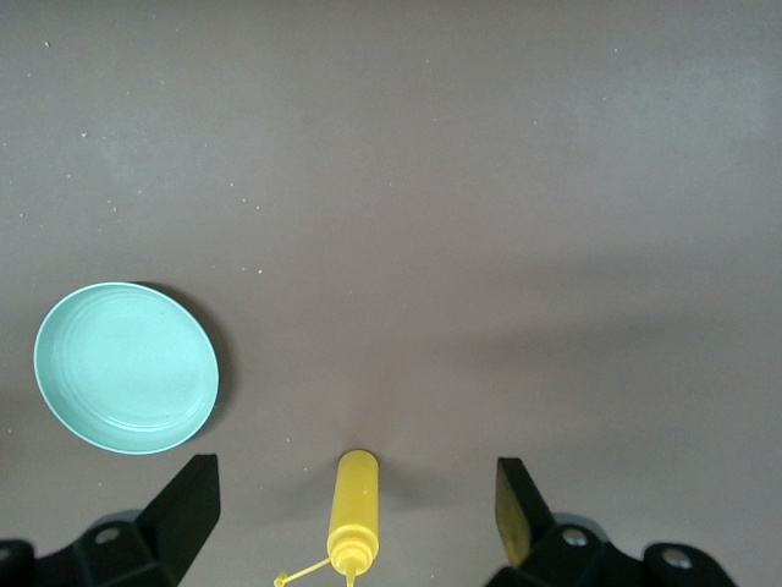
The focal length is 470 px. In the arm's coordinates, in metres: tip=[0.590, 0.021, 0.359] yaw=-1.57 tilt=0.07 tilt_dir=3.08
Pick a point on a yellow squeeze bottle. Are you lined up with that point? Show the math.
Yellow squeeze bottle: pixel (354, 543)
Going straight down, the gripper lands at: (382, 289)
Error right in the image ≈ -0.024 m
Error up in the image ≈ -0.197 m
Image right, in the arm's axes = (cos(yaw), sin(yaw)) = (cos(-1.57), sin(-1.57)) = (0.001, -1.000)
Image up, in the arm's axes = (-sin(yaw), cos(yaw)) = (1.000, 0.001)
Move = error right * image right + error up * image up = -0.024 * (0.001, -1.000) + (-0.197) * (1.000, 0.001) = (-0.197, 0.024) m
Goal = tip + move = (0.590, 0.021) + (-0.197, 0.024) = (0.393, 0.045) m
Distance to move = sqrt((-0.197)^2 + 0.024^2) = 0.198 m
Lined up (within 0.02 m)? 0.198 >= 0.02, so no
